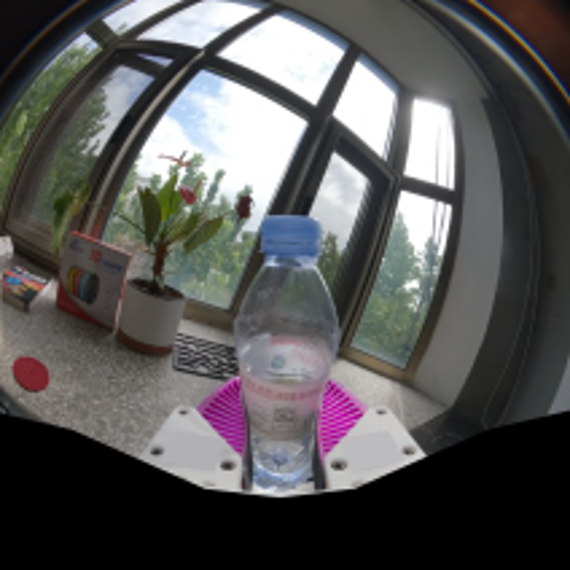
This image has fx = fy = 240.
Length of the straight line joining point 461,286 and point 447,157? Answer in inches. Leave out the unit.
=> 35.7
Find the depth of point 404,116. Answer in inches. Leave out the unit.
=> 51.0
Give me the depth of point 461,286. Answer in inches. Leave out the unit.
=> 40.8
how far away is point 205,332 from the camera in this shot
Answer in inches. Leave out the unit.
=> 33.1
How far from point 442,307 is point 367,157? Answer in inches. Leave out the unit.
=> 36.5
